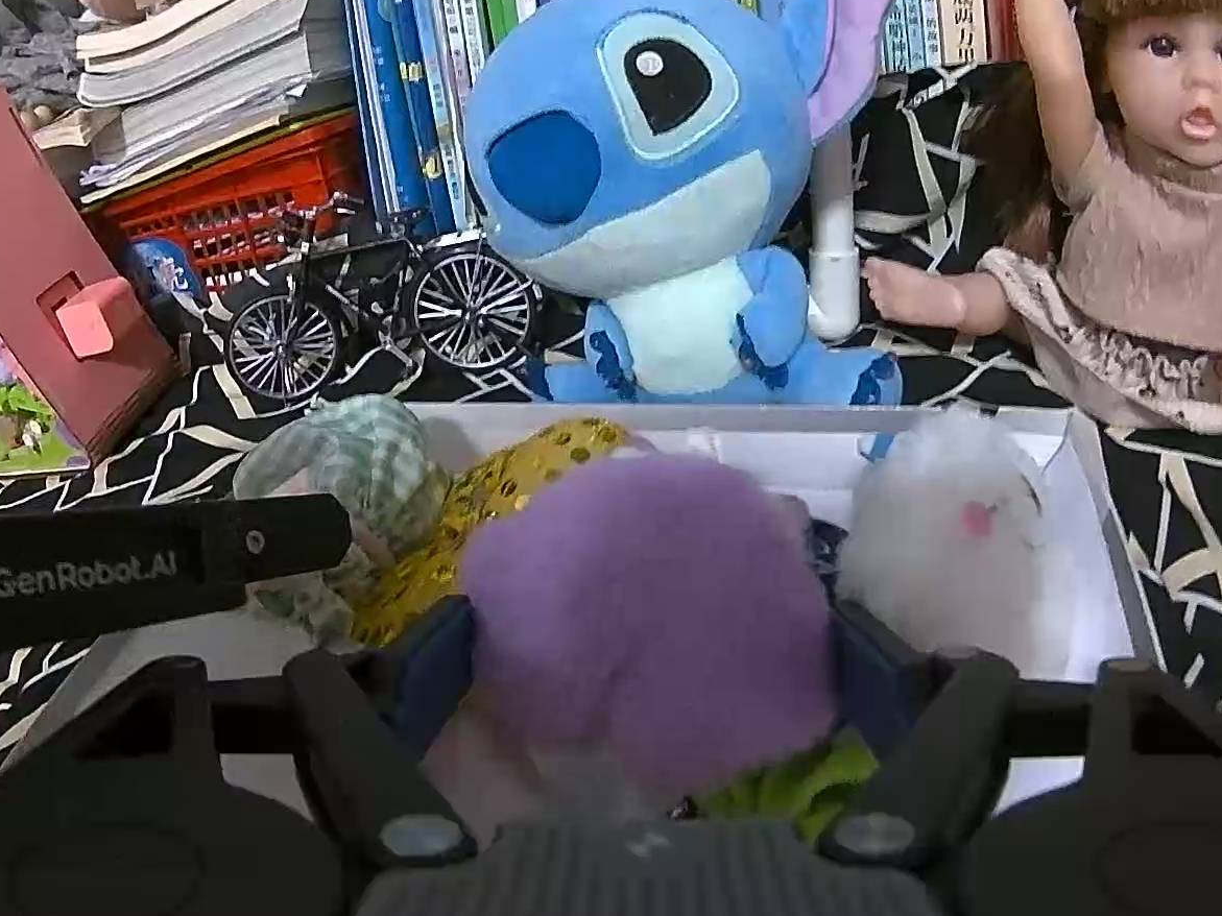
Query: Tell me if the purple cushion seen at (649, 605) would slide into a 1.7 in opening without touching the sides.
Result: No
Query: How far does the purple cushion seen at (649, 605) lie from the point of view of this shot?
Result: 0.14 m
